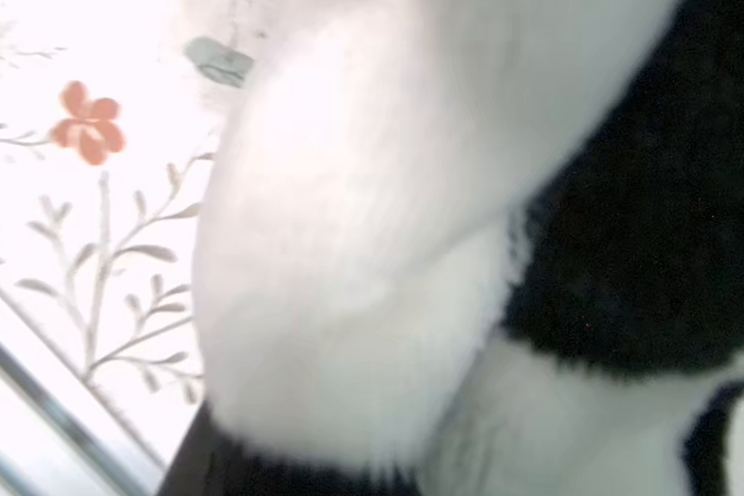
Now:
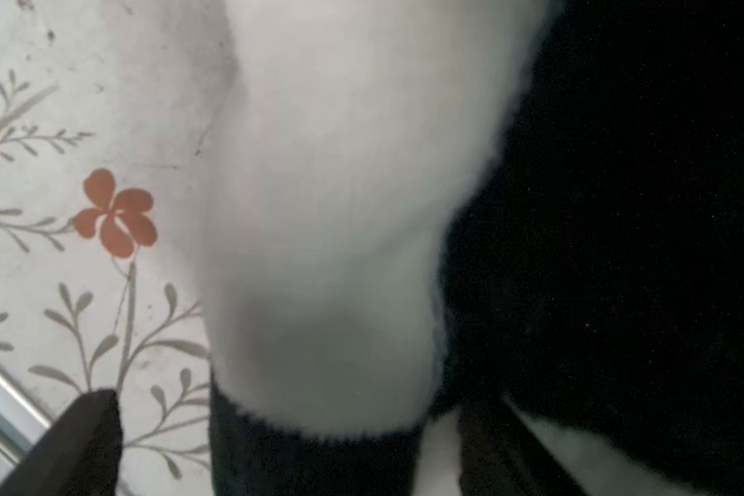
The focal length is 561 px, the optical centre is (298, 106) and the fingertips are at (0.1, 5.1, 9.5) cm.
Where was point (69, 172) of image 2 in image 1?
[47, 85]
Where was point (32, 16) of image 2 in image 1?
out of view
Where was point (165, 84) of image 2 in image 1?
out of view
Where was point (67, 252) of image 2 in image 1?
[47, 162]
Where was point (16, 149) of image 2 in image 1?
[1, 65]
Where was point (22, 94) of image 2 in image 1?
[7, 14]
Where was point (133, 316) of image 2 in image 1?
[107, 223]
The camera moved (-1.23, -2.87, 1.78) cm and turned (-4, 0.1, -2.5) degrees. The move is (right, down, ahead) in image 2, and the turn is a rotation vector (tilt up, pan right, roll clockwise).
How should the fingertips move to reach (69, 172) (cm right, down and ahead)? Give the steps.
Same point in image 1: (47, 85)
Lens distortion: small
Without the rotation = (47, 85) rotated by (4, -0.1, 2.5) degrees = (46, 35)
Disparity in y = 35 - 172 = -137 px
Pixels from centre = 35 - 106 = -71 px
Depth = (focal length × move down - pixels from centre × move ahead) / disparity = (561 × (-2.87) - (-71) × 1.78) / (-137) = (-1610.07 - (-126.38)) / (-137) = -1483.69 / (-137) = 10.8 cm
Right of the camera = (x - centre x) × depth / focal length = (69 - 298) × 10.8 / 561 = -4.4 cm
Down from the camera = (y - centre y) × depth / focal length = (172 - 106) × 10.8 / 561 = 1.3 cm
Offset = (right, down, depth) - fingertips = (-4.4, 1.3, 10.8) - (0.1, 5.1, 9.5) = (-4.5, -3.8, 1.3) cm
Between the fingers? no
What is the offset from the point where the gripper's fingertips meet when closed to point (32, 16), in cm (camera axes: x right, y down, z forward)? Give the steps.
Same point in image 1: out of view, so can't triangulate
Estimated depth ≈ 10.1 cm
Right of the camera = (x - centre x) × depth / focal length = (32 - 298) × 10.1 / 561 = -4.8 cm
Down from the camera = (y - centre y) × depth / focal length = (16 - 106) × 10.1 / 561 = -1.6 cm
Offset = (right, down, depth) - fingertips = (-4.8, -1.6, 10.1) - (0.1, 5.1, 9.5) = (-4.9, -6.7, 0.6) cm
Between the fingers? no
